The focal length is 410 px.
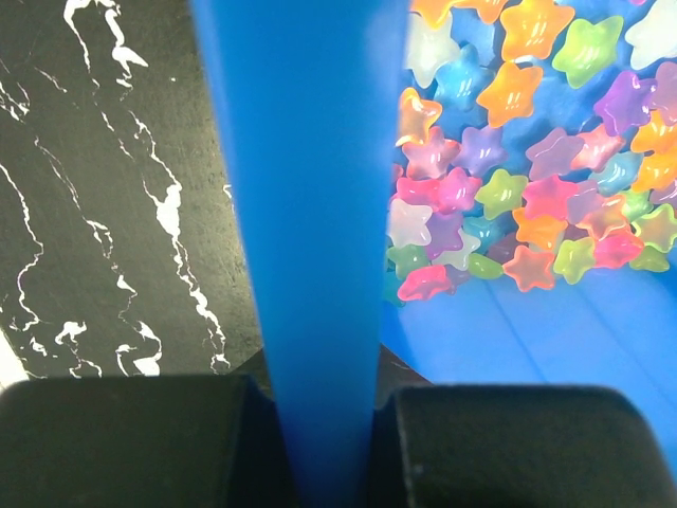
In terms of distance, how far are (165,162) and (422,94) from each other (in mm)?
121

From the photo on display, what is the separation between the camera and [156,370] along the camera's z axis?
25.6cm

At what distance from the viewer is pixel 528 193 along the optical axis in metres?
0.166

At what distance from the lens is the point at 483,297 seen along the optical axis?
0.176 m

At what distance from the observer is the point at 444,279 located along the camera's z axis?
0.586 ft

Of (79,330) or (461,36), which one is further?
(79,330)

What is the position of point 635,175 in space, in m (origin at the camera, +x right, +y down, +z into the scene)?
(0.119, -0.033, 0.165)

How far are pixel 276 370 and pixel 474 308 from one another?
0.453 ft

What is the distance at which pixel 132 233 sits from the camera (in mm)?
209

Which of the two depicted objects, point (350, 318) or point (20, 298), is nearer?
point (350, 318)

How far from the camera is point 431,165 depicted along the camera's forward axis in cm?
15.6

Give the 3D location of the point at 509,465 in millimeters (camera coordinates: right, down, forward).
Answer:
(12, 15, 30)

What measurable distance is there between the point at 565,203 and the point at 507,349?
0.213 ft

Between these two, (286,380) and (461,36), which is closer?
(286,380)

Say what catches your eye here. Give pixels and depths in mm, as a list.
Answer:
- blue plastic bin (307,212): 39 mm

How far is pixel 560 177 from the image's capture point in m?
0.163

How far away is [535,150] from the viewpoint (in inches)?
6.23
